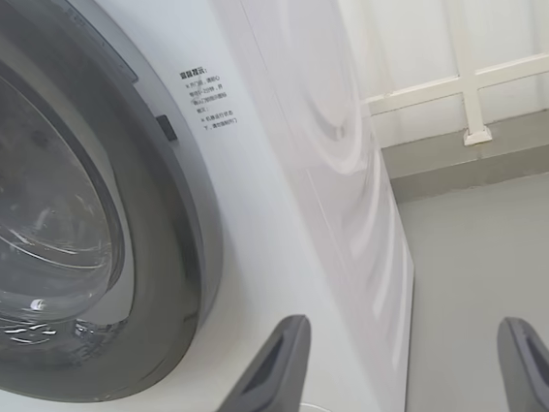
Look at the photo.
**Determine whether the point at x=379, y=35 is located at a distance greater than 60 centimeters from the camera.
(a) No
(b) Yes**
(b)

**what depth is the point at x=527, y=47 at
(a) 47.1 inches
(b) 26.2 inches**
(a)

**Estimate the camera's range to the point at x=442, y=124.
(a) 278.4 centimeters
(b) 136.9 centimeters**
(b)

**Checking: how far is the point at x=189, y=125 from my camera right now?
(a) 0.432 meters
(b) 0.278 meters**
(a)

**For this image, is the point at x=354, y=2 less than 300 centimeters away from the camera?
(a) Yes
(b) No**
(a)

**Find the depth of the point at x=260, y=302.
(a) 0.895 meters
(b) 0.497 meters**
(b)

